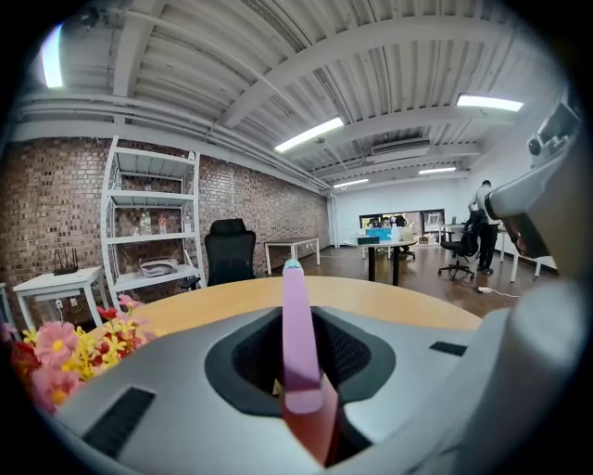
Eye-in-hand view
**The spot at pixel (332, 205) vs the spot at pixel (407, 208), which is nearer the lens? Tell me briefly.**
The spot at pixel (407, 208) is closer to the camera.

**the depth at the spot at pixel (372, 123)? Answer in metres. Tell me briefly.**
Looks like 1.93 meters.

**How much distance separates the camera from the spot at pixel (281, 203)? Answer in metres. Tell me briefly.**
Depth: 3.40 meters.

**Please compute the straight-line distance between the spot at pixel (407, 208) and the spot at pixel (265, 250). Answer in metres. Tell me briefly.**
Roughly 4.76 meters.

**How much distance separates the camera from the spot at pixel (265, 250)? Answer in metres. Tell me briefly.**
Maybe 2.95 meters.

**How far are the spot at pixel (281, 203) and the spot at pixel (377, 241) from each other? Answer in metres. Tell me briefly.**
Close to 2.47 meters.

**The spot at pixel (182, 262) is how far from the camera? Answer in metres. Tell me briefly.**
The camera is 1.63 meters from the spot at pixel (182, 262).

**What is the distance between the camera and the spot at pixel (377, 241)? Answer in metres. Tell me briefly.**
Looks like 1.55 meters.

